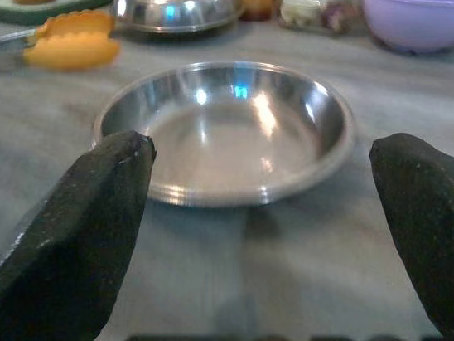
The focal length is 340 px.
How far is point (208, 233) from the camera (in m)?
0.159
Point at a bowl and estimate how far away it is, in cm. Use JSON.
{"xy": [225, 129], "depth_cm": 22.8}
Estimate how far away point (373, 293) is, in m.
0.135
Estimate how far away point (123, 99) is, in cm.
22.0
